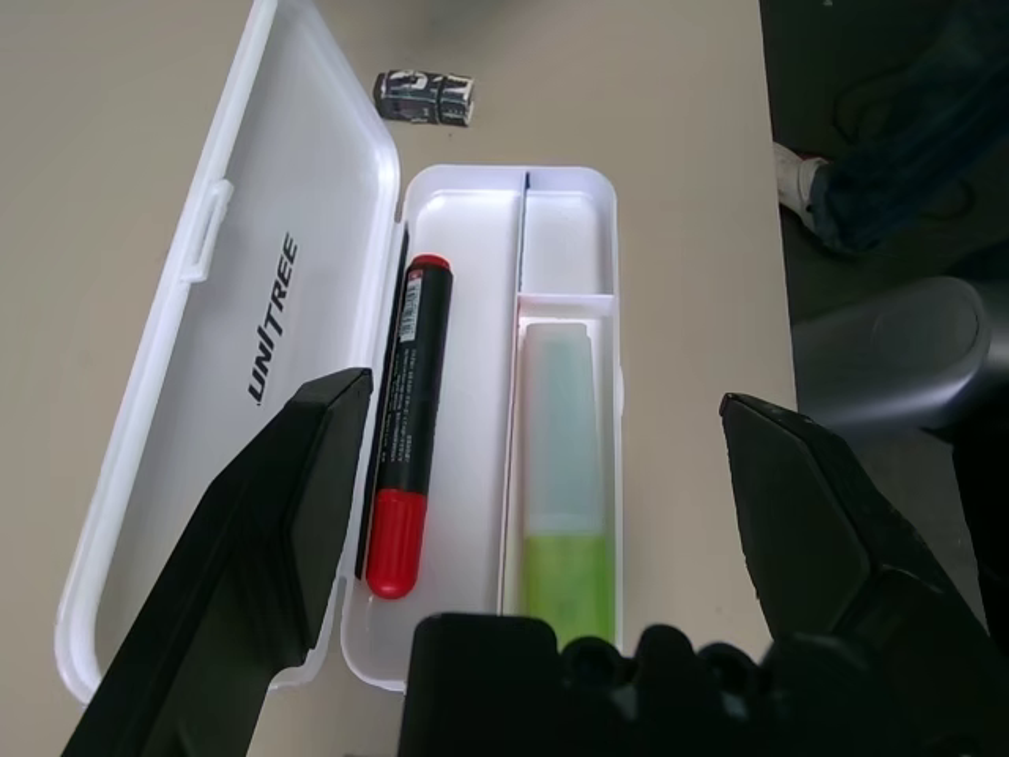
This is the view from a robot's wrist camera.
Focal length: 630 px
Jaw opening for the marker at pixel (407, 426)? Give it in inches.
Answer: Roughly 0.7 inches.
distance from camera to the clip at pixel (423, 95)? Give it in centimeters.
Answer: Roughly 28.5 centimeters.
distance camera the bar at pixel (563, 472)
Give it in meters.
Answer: Roughly 0.217 meters.
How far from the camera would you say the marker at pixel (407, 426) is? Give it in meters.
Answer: Roughly 0.217 meters.
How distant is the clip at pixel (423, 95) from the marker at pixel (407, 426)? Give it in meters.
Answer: Roughly 0.161 meters.
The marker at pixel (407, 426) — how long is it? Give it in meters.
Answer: Roughly 0.126 meters.
